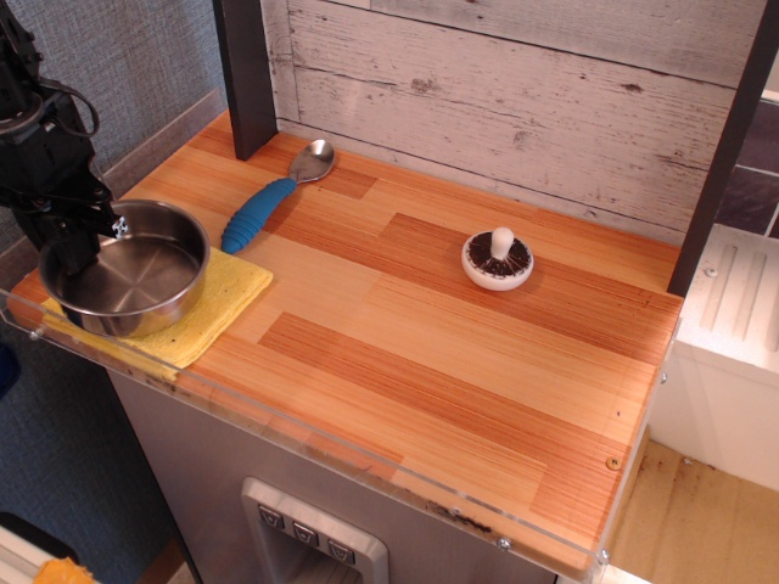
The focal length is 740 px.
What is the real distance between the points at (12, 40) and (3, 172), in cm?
8.5
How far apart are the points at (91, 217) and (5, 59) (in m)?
0.096
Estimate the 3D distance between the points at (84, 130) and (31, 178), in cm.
4.4
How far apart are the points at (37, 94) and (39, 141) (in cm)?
2.8
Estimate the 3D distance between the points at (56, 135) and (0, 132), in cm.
3.6
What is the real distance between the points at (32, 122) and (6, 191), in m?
0.080
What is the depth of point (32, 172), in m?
0.407
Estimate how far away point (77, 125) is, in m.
0.428
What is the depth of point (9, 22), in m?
0.365
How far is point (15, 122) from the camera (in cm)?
38.8
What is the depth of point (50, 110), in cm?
40.7
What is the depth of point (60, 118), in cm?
41.4
